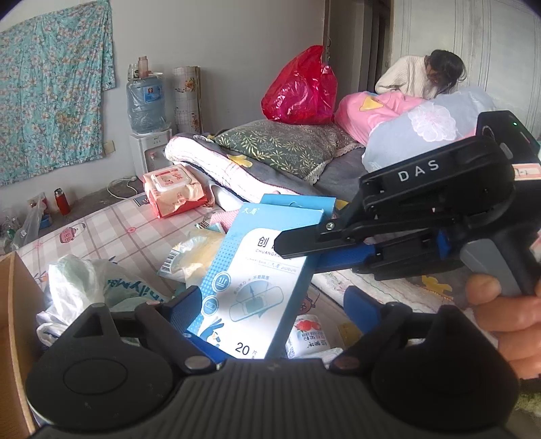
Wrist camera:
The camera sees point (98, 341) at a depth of 0.058 m.
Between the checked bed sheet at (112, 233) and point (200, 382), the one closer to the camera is point (200, 382).
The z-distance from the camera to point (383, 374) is 0.052 m.
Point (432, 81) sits 1.207 m from the camera.
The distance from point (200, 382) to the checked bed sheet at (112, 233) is 0.493 m.
